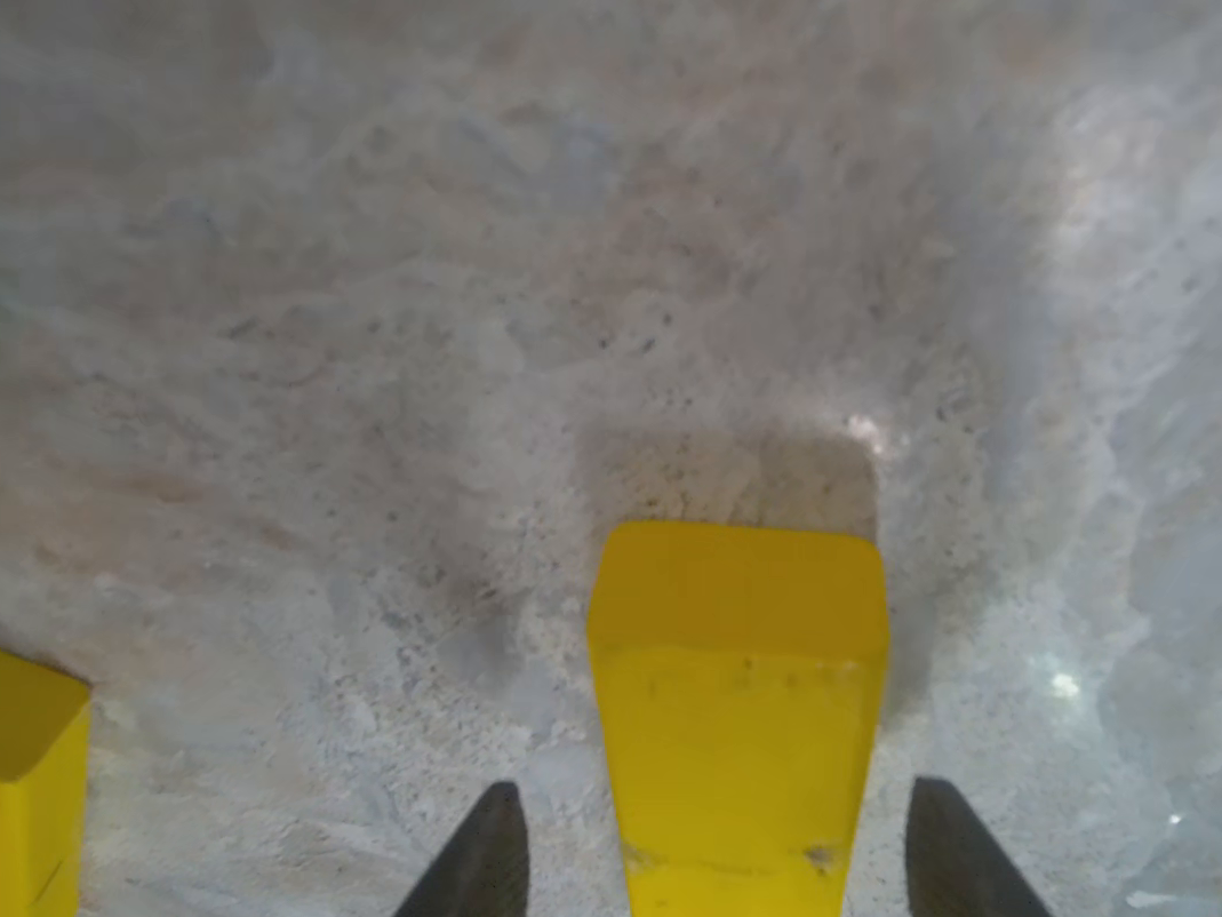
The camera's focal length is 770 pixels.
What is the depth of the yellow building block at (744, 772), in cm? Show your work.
Physical size ≈ 2.7 cm
Edge pixels: (607, 761), (864, 782)
Apparent size = √((864 - 607)² + (782 - 761)²) = 258 px
Depth = focal length · physical size / apparent size = 770 · 2.7 / 258 = 8.1 cm
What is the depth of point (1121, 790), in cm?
10.9
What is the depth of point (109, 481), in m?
0.09
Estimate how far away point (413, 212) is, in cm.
6.8
